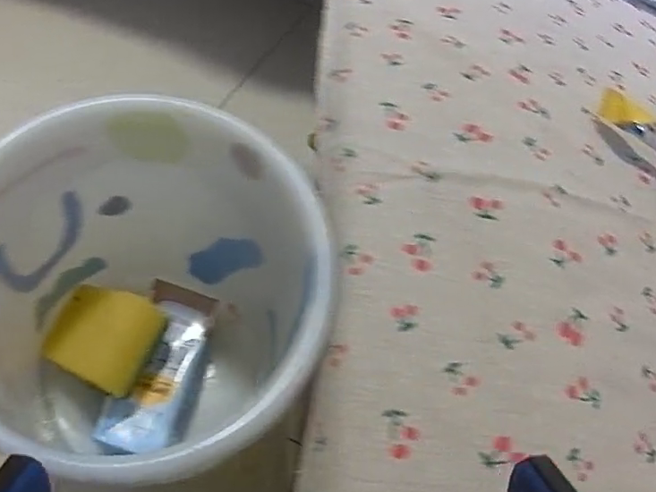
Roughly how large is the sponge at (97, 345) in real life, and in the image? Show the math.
True size: about 6.4 cm
Edge pixels: (80, 380), (126, 289)
Size in pixels = sqrt((126 - 80)^2 + (380 - 289)^2) = 102 px
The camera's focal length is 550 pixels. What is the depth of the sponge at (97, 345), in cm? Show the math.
Distance from the camera = focal length * true size / size in pixels = 550 * 6.4 / 102 = 34.5 cm
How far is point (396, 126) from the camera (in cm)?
25.9
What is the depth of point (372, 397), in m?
0.203
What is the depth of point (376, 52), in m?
0.283
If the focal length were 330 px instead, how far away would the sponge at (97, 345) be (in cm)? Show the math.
Distance from the camera = focal length * true size / size in pixels = 330 * 6.4 / 102 = 20.7 cm
